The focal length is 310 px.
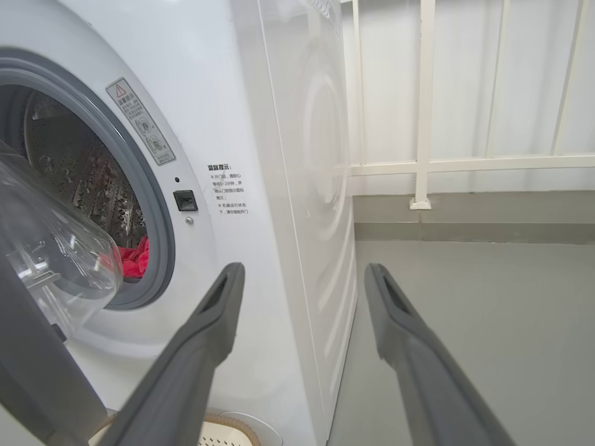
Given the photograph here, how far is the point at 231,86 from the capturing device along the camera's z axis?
22.1 centimetres

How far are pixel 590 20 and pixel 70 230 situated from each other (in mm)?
1246

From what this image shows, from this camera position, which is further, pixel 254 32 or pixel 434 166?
pixel 434 166

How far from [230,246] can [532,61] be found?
3.445 feet

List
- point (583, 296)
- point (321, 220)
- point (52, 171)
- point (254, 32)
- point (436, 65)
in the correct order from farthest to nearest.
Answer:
point (436, 65) → point (583, 296) → point (52, 171) → point (321, 220) → point (254, 32)

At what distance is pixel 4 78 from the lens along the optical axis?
0.971 feet

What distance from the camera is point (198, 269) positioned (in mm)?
348

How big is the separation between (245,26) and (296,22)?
11.6cm

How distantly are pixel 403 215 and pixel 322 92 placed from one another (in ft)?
2.307

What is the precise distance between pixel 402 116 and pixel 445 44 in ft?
0.757

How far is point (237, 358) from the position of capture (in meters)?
0.376

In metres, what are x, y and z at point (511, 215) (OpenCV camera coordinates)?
(0.660, -0.024, 0.934)

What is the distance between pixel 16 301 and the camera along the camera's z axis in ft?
0.537

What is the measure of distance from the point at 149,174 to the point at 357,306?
1.973ft

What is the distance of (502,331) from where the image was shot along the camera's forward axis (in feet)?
2.090

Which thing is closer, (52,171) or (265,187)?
(265,187)

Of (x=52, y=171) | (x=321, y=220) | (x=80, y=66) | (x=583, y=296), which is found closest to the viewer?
(x=80, y=66)

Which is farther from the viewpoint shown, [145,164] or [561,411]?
[561,411]

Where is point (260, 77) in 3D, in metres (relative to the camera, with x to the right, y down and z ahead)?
(-0.030, -0.116, 0.240)

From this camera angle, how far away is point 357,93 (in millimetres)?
1003

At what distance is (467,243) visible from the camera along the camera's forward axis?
93.3 centimetres

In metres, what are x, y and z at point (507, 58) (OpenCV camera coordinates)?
(0.613, -0.480, 0.869)

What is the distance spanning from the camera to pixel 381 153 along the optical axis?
1076mm
